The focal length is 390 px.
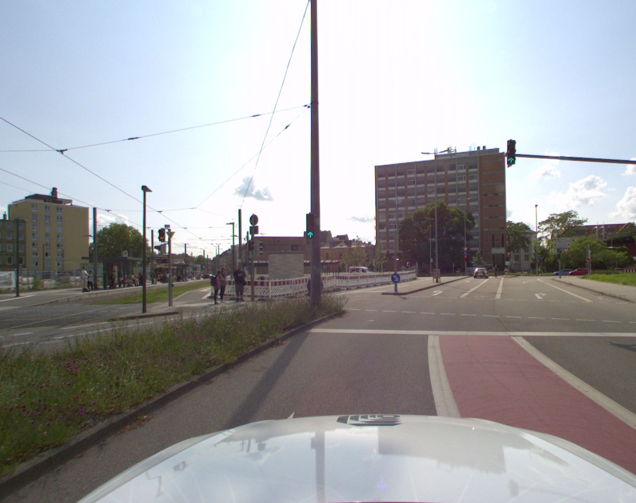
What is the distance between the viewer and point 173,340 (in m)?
6.71

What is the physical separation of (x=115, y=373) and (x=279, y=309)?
179 inches

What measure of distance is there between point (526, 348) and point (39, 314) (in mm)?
17976

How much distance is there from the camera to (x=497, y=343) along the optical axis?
7.38 metres

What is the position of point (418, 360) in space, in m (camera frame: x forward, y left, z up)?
(6.11, -1.68, -1.77)

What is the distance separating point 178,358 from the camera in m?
6.11

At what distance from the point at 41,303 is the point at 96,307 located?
4.29m

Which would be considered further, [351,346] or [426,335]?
[426,335]

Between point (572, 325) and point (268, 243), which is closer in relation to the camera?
point (572, 325)

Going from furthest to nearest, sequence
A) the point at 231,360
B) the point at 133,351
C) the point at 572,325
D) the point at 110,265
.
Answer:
1. the point at 110,265
2. the point at 572,325
3. the point at 231,360
4. the point at 133,351

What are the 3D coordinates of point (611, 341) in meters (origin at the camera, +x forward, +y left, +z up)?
(7.33, -6.16, -1.86)

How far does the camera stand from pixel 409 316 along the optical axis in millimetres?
11802

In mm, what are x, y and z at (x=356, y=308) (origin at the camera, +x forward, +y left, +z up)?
(14302, -1515, -2124)

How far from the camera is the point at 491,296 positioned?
19.8m

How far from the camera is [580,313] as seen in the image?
1192 cm

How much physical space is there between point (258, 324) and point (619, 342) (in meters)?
7.34

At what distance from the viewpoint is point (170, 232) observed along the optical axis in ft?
61.0

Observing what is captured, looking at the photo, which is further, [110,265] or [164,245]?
[110,265]

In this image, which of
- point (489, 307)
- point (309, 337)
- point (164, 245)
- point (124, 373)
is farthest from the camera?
point (164, 245)

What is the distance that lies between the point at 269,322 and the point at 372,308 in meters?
6.54

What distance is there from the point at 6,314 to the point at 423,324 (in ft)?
55.2

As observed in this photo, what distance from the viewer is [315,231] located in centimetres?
1269

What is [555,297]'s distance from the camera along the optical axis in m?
18.6
